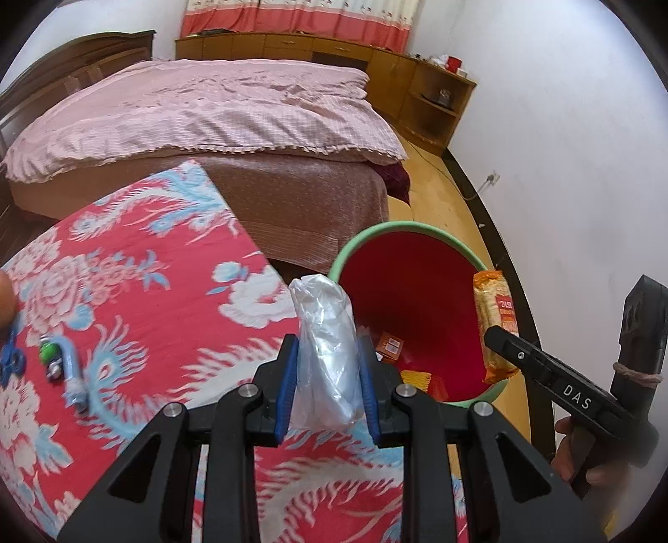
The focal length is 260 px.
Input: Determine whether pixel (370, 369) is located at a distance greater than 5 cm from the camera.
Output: yes
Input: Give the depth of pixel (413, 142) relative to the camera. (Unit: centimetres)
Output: Around 204.2 cm.
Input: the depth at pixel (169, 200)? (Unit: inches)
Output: It's 10.1 in away.
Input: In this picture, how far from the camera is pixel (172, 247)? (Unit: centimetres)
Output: Maybe 21.7 cm.
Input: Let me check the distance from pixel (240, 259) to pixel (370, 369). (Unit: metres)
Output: I'd say 0.173 m.
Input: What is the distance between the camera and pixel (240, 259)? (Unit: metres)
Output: 0.225 m.
